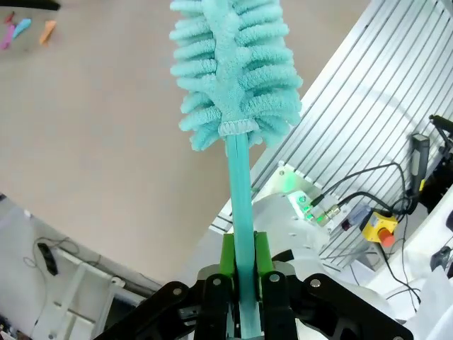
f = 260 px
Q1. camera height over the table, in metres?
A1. 0.363 metres.

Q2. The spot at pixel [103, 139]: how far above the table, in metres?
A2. 0.000 metres.

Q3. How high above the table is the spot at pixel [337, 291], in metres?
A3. 0.306 metres.

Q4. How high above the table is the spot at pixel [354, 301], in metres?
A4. 0.314 metres.

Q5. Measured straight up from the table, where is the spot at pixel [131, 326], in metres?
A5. 0.316 metres.

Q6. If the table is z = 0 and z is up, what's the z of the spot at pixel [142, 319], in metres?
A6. 0.313 metres.

